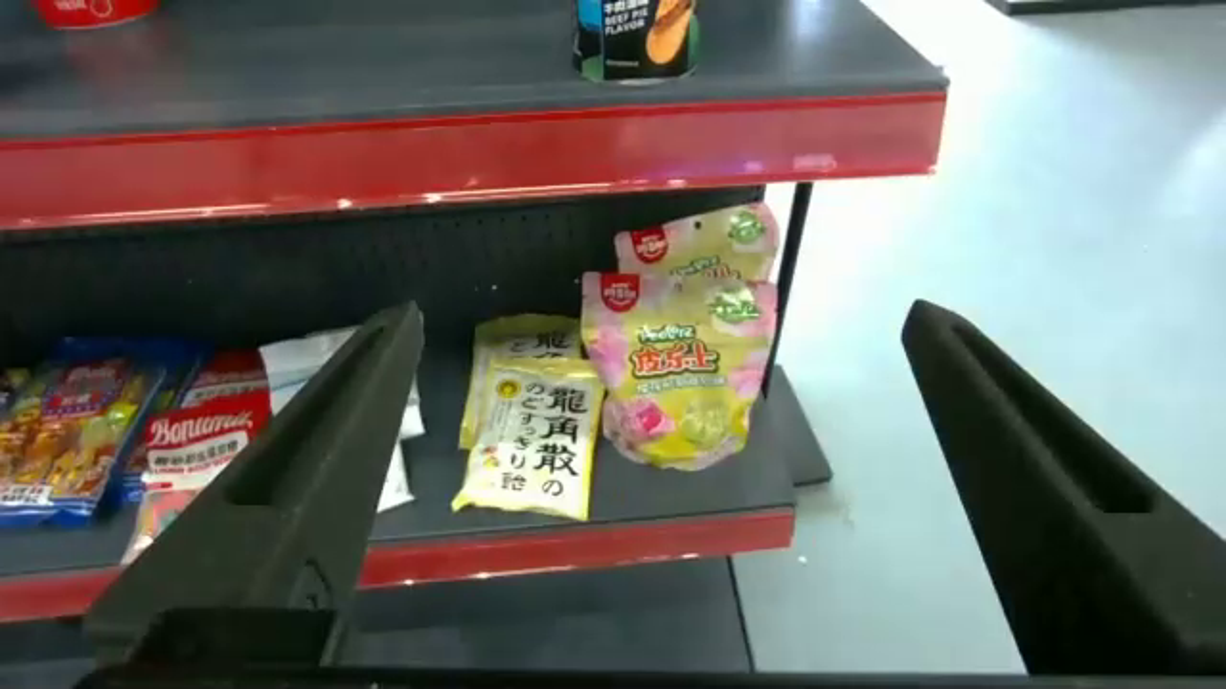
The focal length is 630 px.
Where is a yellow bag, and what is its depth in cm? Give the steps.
Location: (537, 431)
Edge pixels: (479, 430), (593, 444)
Size in pixels = sqrt((593 - 479)^2 + (444 - 430)^2) = 115 px
True size ≈ 11.7 cm
Depth = focal length * true size / size in pixels = 630 * 11.7 / 115 = 64.1 cm
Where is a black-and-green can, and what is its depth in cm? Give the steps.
Location: (636, 35)
Edge pixels: (575, 41), (696, 41)
Size in pixels = 696 - 575 = 121 px
True size ≈ 5.7 cm
Depth = focal length * true size / size in pixels = 630 * 5.7 / 121 = 29.7 cm
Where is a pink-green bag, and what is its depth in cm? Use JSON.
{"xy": [692, 345], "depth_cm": 55.7}
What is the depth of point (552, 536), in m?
0.59
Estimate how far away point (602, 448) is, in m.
0.65
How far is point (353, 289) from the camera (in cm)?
74.4
